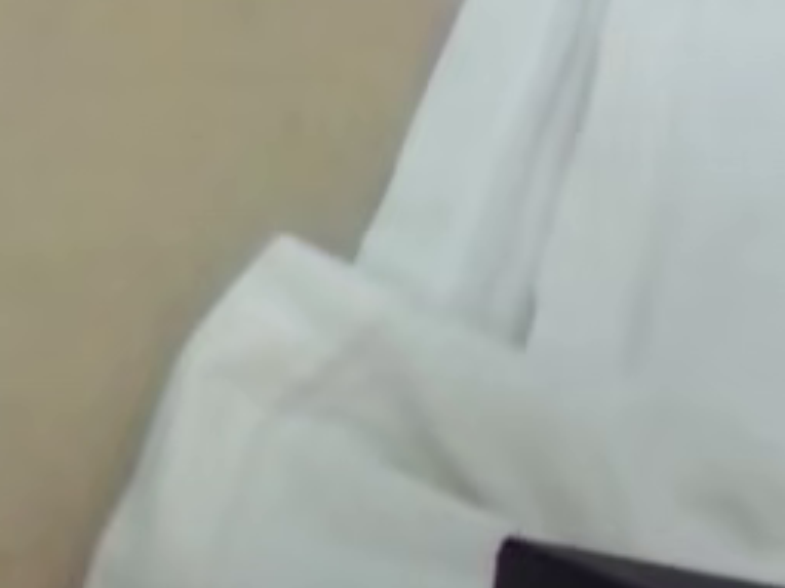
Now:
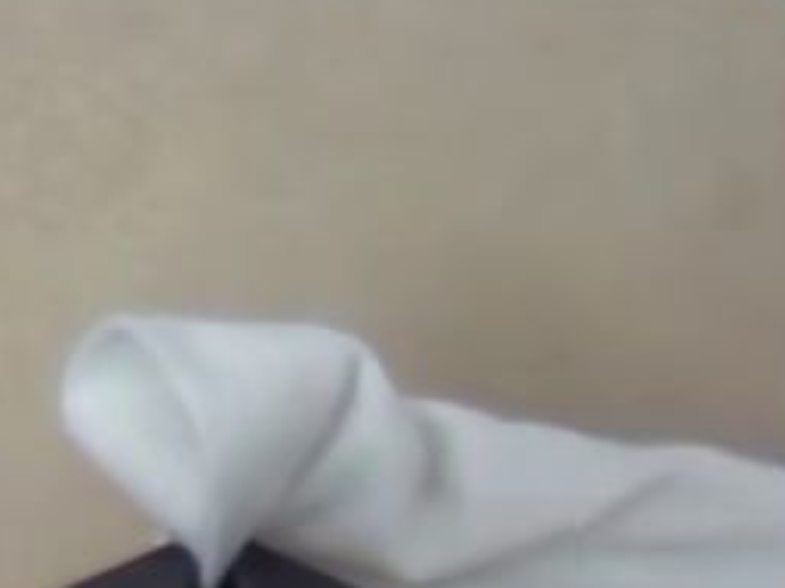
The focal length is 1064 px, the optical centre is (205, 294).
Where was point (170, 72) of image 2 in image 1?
out of view
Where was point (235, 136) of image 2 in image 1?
out of view
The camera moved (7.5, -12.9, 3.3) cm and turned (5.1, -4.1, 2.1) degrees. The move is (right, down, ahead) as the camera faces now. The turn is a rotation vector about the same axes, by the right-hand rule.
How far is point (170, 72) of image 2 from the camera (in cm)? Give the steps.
Same point in image 1: out of view, so can't triangulate
Depth ≈ 22.3 cm
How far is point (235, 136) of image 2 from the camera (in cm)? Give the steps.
Same point in image 1: out of view, so can't triangulate
Depth ≈ 21.8 cm
